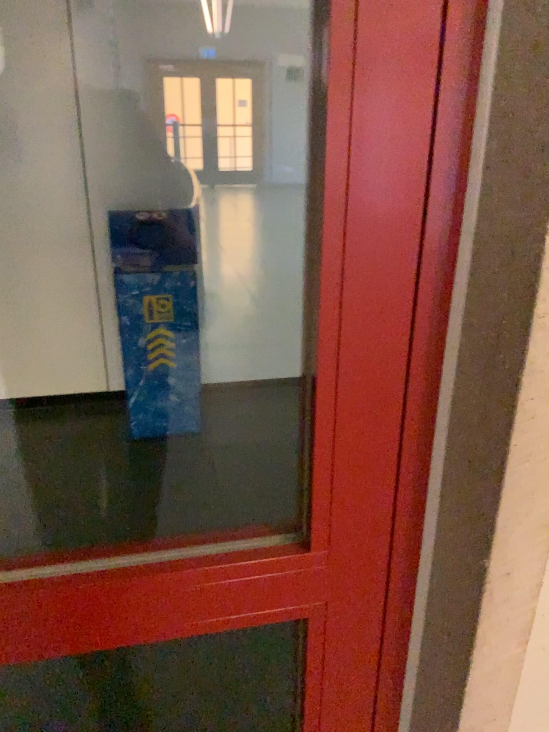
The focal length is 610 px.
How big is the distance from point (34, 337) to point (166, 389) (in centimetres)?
171

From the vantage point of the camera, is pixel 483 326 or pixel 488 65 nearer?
pixel 488 65

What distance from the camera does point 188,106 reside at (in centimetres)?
294

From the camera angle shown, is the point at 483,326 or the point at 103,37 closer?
the point at 483,326

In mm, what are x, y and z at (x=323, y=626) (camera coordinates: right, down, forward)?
(58, 312, 711)

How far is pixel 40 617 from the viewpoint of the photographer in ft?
2.05

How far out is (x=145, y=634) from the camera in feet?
2.17

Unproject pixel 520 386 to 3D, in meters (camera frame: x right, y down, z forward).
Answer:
(0.22, 0.03, 0.55)

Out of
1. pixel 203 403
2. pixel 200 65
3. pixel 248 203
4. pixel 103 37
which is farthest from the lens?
pixel 203 403

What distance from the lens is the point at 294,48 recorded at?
9.72ft

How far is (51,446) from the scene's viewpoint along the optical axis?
291 centimetres

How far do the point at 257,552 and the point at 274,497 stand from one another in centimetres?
204

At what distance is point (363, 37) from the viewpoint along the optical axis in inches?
18.9

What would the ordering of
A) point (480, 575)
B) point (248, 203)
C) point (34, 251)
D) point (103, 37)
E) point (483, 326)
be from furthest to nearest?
point (248, 203) → point (103, 37) → point (34, 251) → point (480, 575) → point (483, 326)

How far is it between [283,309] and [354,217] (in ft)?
9.73

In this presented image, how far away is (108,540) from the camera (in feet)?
7.72

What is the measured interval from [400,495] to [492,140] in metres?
0.36

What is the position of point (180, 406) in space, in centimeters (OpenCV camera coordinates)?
(-45, 23, 294)

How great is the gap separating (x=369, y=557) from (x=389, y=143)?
43 centimetres

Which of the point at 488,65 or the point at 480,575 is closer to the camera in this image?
the point at 488,65

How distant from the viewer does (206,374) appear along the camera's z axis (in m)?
3.51

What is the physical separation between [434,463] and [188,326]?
5.21ft

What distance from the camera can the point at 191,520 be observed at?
2.47 metres
